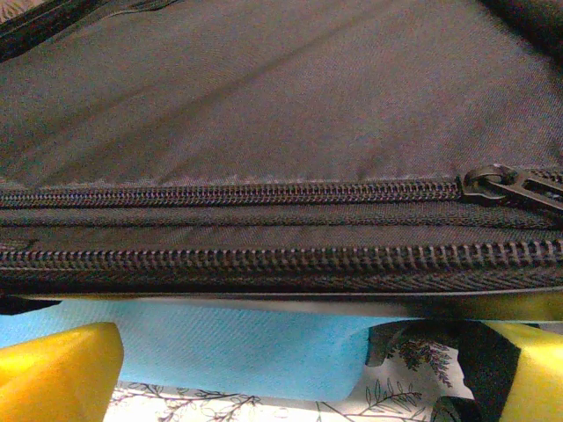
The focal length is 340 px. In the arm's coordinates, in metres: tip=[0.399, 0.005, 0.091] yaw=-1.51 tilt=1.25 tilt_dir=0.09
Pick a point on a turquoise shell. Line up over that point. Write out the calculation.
Turquoise shell: at (220, 344)
Going straight down, the gripper lands at: (291, 336)
Gap right in the image ≈ -0.023 m
Gap up in the image ≈ 0.005 m (measured in the arm's xy plane; from this camera angle, the point appears below the landing spot)
Image right, in the arm's axes = (cos(yaw), sin(yaw)) = (cos(-1.51), sin(-1.51)) = (0.061, -0.998)
Image up, in the arm's axes = (-sin(yaw), cos(yaw)) = (0.998, 0.061)
Move = gap right · image right + gap up · image up = -0.023 · (0.061, -0.998) + 0.005 · (0.998, 0.061) = (0.004, 0.023) m
Target = tip + move = (0.399, 0.005) + (0.004, 0.023) = (0.403, 0.028) m
Length of the move = √(0.004² + 0.023²) = 0.023 m
Lined up before moving (within 0.02 m)? 0.023 ≥ 0.02, so no
